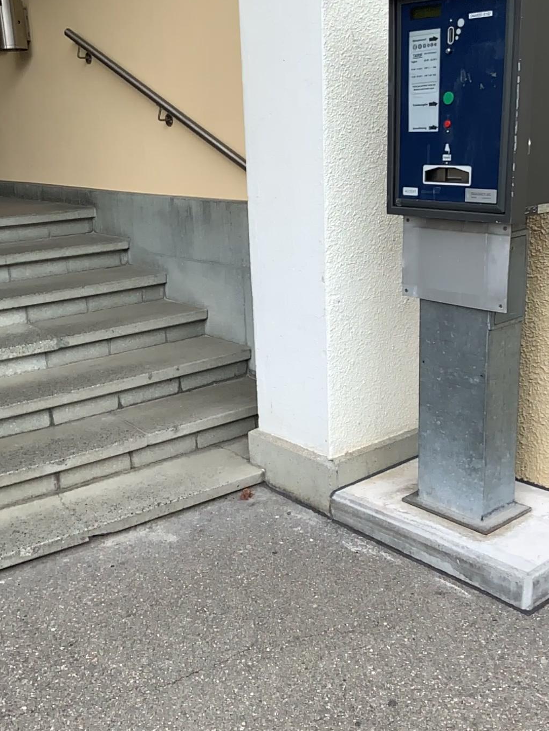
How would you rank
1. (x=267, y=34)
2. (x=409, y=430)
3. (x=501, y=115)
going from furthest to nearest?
(x=409, y=430)
(x=267, y=34)
(x=501, y=115)

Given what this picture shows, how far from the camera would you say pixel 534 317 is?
2908 millimetres

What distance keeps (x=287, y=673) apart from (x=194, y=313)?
225cm

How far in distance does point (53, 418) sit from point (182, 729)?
5.43ft

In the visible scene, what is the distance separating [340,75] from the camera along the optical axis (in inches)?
110

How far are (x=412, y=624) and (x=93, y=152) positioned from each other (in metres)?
3.23

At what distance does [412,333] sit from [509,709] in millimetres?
1395

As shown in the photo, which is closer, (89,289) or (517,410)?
(517,410)

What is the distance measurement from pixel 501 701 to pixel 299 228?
1608 millimetres

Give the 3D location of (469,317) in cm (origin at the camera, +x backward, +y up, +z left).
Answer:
(-262, 15, -59)

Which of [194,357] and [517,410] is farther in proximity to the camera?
[194,357]

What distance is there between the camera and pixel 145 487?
3224mm

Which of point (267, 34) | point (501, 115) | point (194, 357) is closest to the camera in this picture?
point (501, 115)

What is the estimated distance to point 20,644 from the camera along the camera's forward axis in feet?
7.98

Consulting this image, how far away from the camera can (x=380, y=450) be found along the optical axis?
3.15 meters

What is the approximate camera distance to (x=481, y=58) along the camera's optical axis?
2348 mm

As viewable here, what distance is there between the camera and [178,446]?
3466 mm

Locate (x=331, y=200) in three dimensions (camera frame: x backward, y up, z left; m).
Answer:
(-2.87, 0.55, -0.19)

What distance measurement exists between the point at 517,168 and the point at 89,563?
5.99 ft

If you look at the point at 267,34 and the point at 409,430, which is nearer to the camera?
the point at 267,34

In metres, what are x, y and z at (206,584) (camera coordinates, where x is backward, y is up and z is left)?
(-2.72, -0.69, 0.21)

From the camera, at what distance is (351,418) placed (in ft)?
10.1

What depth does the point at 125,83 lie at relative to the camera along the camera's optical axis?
173 inches
